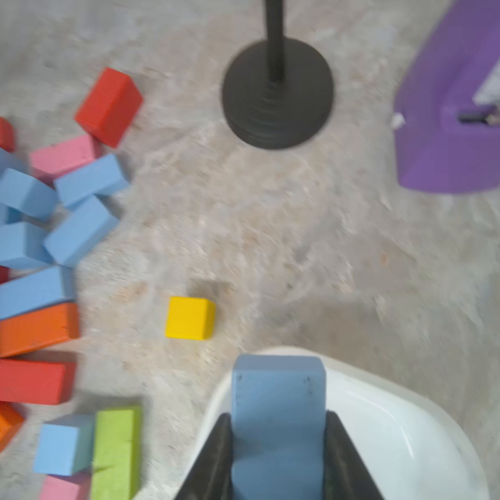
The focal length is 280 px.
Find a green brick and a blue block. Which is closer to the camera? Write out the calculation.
Green brick: pixel (117, 440), depth ≈ 22.0 cm
Blue block: pixel (281, 457), depth ≈ 8.0 cm
Depths: 8.0 < 22.0
Answer: blue block
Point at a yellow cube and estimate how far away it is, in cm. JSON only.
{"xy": [192, 313], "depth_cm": 22.2}
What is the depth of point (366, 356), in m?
0.236
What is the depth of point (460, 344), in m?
0.234
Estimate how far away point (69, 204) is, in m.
0.268
